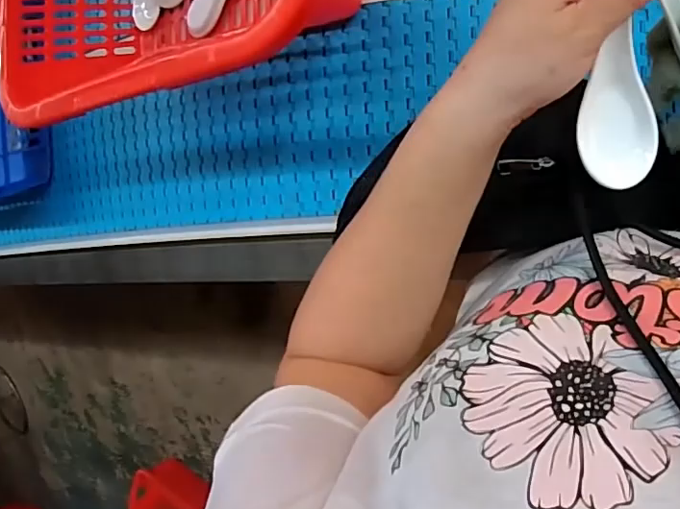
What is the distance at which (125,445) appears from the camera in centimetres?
212.3

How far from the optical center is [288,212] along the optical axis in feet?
1.888

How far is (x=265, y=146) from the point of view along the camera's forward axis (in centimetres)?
56.9

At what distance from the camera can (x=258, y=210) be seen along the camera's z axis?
0.590m

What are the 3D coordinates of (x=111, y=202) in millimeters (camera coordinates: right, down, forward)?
(-284, -66, 687)

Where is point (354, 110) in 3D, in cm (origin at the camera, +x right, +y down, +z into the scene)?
(0.9, -12.8, 51.9)

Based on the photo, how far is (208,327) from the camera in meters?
1.971

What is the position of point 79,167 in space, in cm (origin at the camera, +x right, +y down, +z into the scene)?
(-34.1, -11.3, 70.1)

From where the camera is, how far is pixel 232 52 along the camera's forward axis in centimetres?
35.9

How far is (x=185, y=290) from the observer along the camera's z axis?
1.949 metres

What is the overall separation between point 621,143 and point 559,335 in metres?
0.111

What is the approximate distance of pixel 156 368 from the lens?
6.679 feet

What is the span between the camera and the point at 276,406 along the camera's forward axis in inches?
11.88
